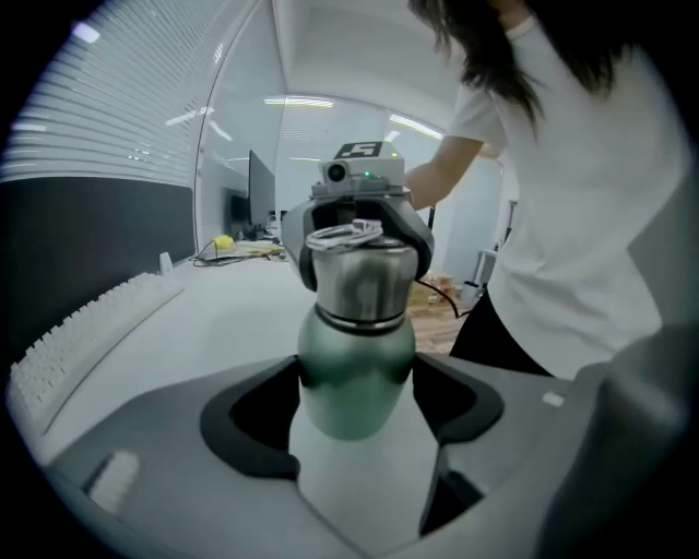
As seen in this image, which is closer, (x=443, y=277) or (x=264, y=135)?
(x=264, y=135)

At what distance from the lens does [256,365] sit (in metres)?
0.083

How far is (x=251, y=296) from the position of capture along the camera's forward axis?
27.8 centimetres

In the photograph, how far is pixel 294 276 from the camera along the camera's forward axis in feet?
1.282

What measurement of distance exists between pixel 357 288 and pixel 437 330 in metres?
1.639

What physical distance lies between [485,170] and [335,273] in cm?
322.4

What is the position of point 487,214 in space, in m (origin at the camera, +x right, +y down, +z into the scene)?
(2.187, -1.016, 2.107)

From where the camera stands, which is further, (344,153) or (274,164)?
(274,164)

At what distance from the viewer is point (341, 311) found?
0.081 m

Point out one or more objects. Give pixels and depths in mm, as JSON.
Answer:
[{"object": "green bottle", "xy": [356, 366], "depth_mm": 81}]

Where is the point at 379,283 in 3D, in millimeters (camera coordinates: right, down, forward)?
(13, 3, 74)

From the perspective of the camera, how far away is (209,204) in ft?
1.778

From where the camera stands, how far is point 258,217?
2.642 feet

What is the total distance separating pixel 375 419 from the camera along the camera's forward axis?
0.098 m

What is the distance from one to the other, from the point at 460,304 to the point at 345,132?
258.8 centimetres

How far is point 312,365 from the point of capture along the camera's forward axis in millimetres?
90

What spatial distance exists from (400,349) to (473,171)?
2968 millimetres

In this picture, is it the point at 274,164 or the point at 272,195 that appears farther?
the point at 274,164
